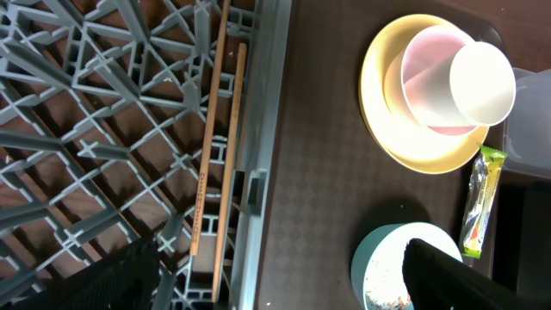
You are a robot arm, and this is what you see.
Input: If an object at the centre and the white cup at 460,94 were listed from left to right, would the white cup be listed after or before the centre object?
Output: after
Input: When the plate at 433,153 is dragged toward the photo's centre, which side of it trails, right or left?
Output: right
Input: If a pan meant to centre the plate at 433,153 went the wrong way, which edge of the view would the plate at 433,153 drift toward, right or left?
Output: right
